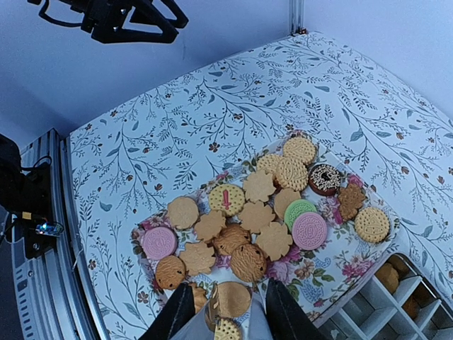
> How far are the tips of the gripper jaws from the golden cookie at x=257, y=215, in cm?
18.8
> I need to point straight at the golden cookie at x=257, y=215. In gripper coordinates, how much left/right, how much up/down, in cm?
3.4 right, 8.1 down
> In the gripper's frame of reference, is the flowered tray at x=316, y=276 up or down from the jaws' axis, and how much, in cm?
12.6 down
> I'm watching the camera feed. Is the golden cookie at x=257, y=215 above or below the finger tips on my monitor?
above
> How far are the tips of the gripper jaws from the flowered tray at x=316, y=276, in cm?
19.1
